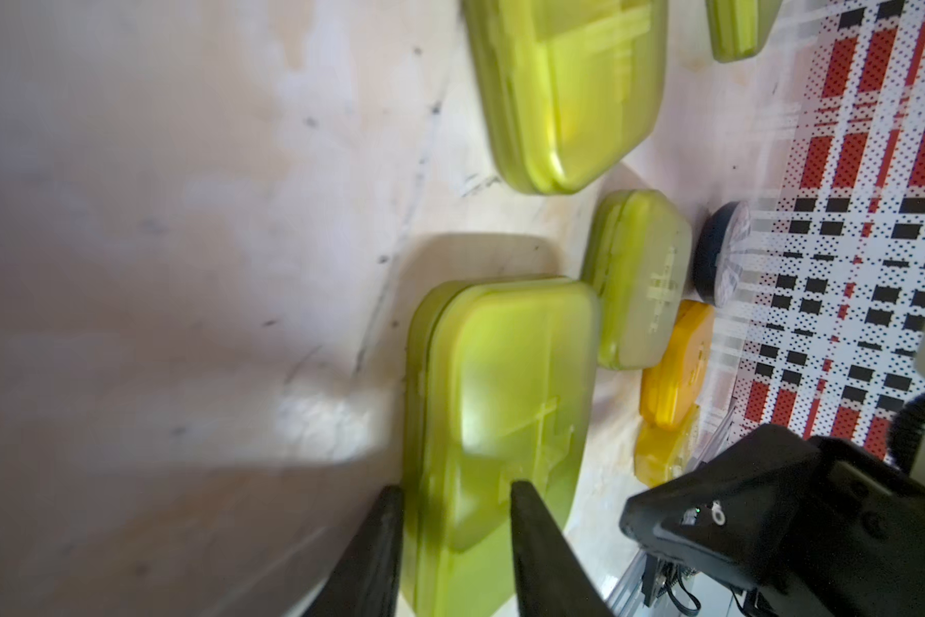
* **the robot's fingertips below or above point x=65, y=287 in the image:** below
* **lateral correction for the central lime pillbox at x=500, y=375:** right 12 mm
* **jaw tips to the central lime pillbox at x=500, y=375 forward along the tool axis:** 9 mm
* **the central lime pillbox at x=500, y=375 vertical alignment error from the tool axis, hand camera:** up 33 mm
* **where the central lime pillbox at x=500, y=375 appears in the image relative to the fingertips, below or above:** above
